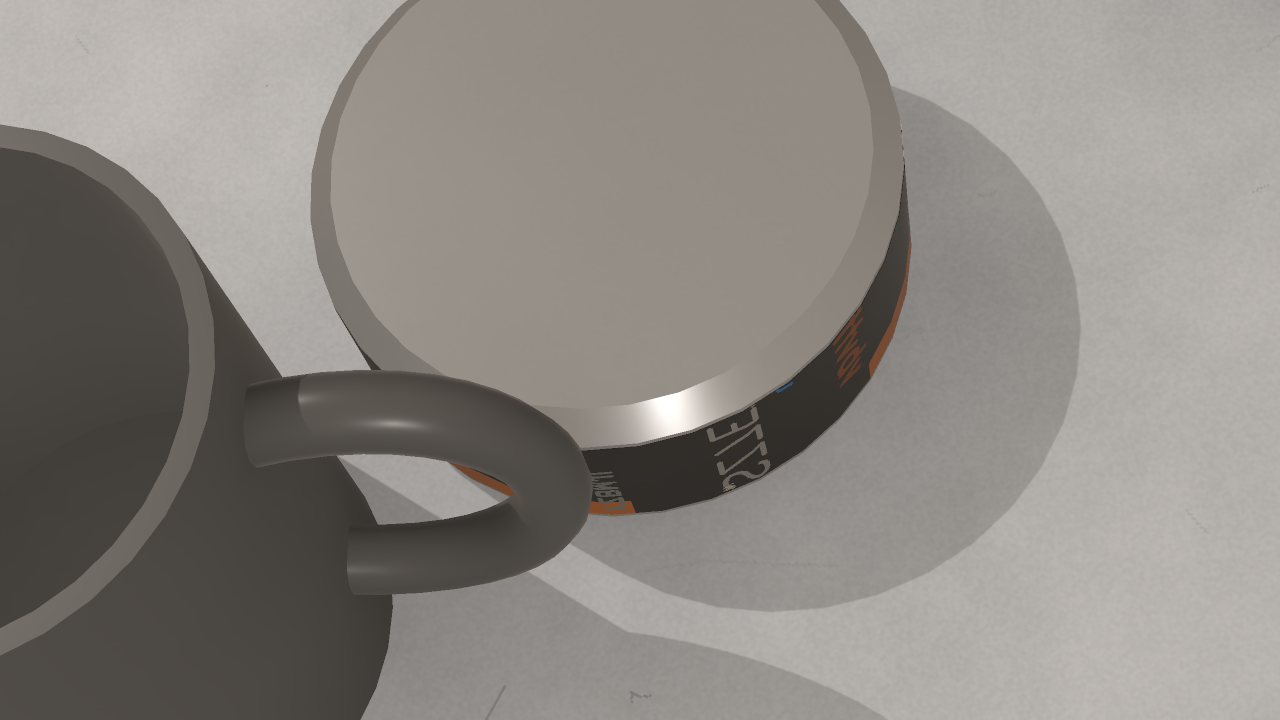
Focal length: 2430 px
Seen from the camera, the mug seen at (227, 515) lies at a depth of 11.2 inches.
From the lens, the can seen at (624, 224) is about 13.2 inches away.
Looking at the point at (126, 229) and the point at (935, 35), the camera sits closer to the point at (126, 229).
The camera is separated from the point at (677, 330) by 12.9 inches.
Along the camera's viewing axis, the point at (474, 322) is 13.1 inches out.
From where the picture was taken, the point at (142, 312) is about 13.1 inches away.
